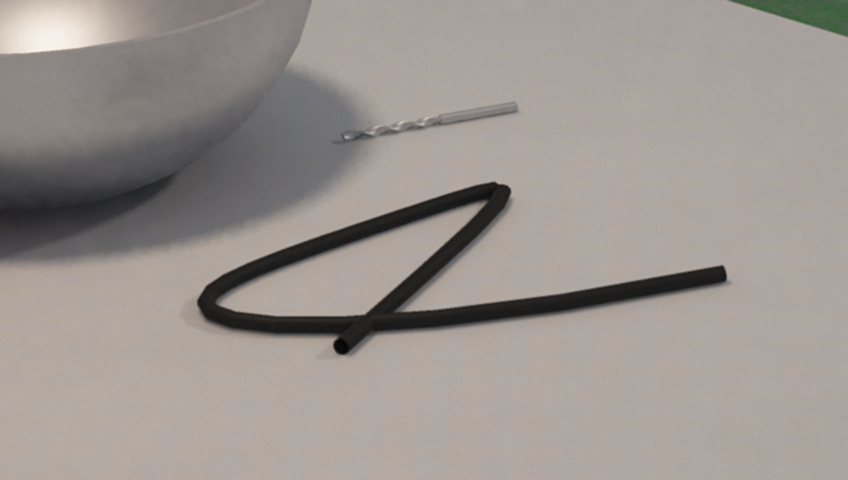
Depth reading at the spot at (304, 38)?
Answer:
It's about 118.7 cm away.
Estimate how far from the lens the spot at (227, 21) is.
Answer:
99.1 cm, roughly.
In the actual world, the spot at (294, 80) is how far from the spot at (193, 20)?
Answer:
Straight line: 4.6 cm.
